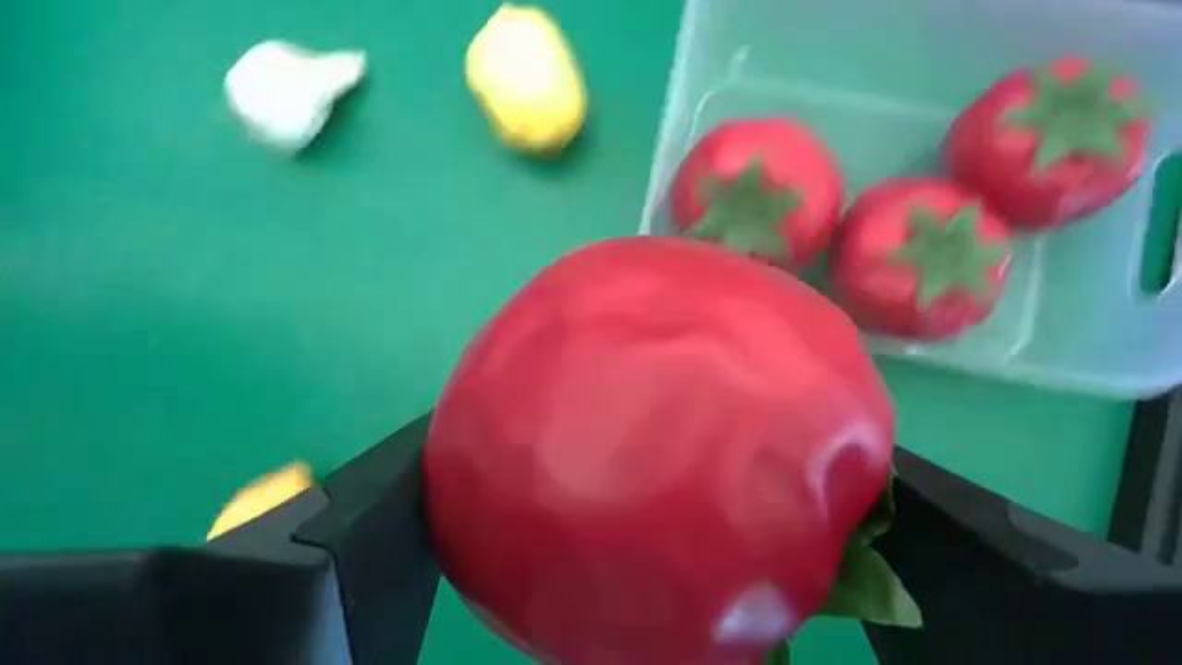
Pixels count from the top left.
If your gaze crosses the photo side to side and lands on the whitish bulb at (x=285, y=80) earlier than the red round fruit at (x=920, y=265), which edge is it heading toward, right or left? Answer in JSON.

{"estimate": "right"}

Would pushing the red round fruit at (x=920, y=265) to the left, as seen from the camera, move it toward the whitish bulb at (x=285, y=80)? Answer in JSON.

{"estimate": "yes"}

